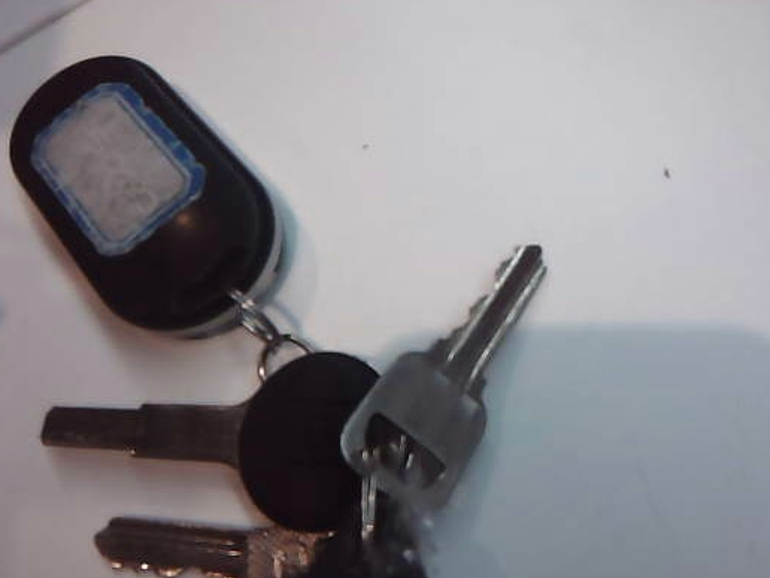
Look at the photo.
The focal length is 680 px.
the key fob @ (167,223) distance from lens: 125 mm.
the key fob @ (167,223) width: 35 mm.
